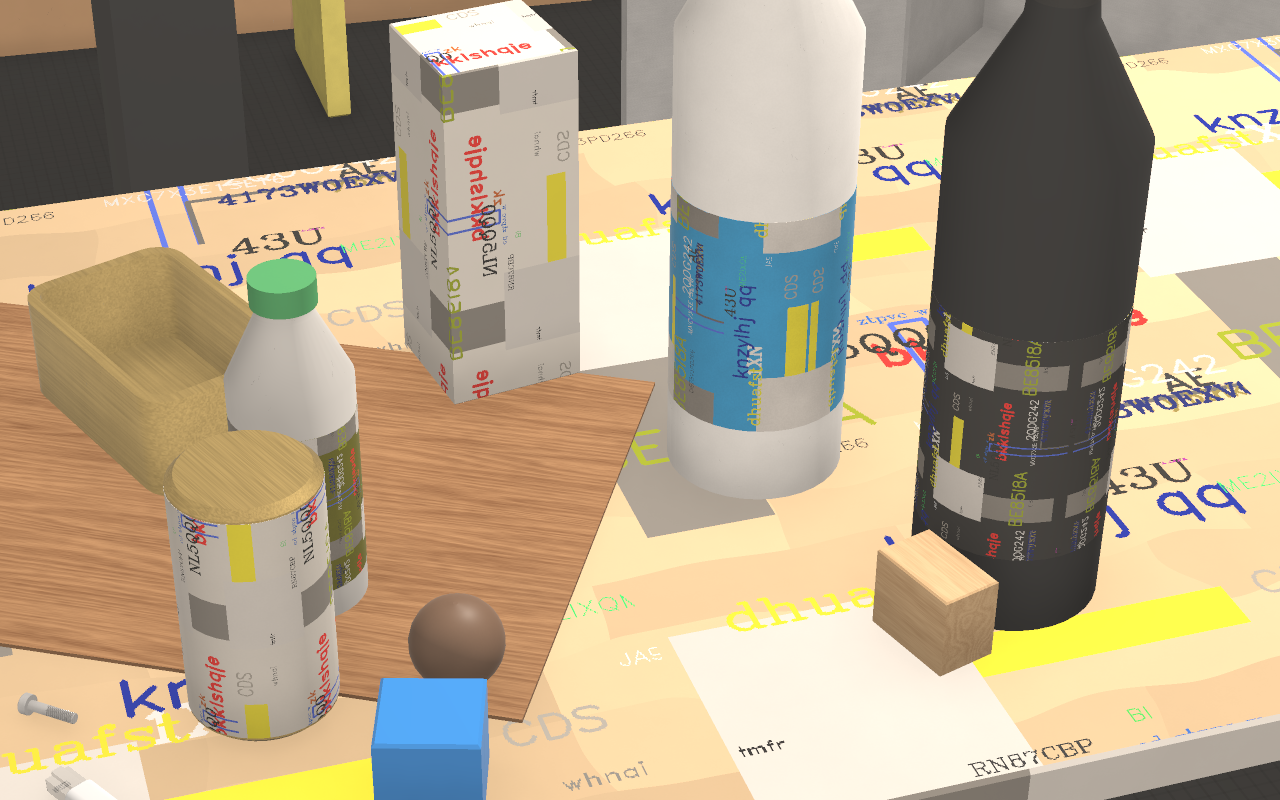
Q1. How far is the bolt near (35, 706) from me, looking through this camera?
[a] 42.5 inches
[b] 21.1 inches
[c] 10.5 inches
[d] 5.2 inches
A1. a

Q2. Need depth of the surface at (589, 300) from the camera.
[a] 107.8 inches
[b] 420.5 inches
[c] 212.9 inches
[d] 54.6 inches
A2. d

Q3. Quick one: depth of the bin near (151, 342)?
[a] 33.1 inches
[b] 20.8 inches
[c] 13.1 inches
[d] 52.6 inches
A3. d

